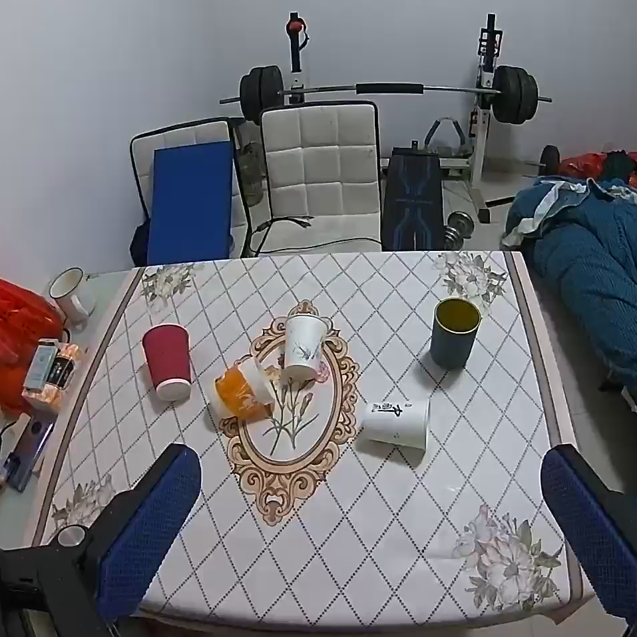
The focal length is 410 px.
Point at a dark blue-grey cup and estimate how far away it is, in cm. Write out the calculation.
Pixel: (456, 320)
Opposite edges: (444, 368), (461, 299)
Apparent size = sqrt((461 - 444)**2 + (368 - 299)**2) = 71 px
Physical size ~ 11.4 cm
Depth = focal length * physical size / apparent size = 410 * 11.4 / 71 = 65.8 cm
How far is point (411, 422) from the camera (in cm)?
53.2
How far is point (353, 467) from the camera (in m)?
0.56
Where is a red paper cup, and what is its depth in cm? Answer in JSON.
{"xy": [164, 341], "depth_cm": 61.6}
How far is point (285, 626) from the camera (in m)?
0.41
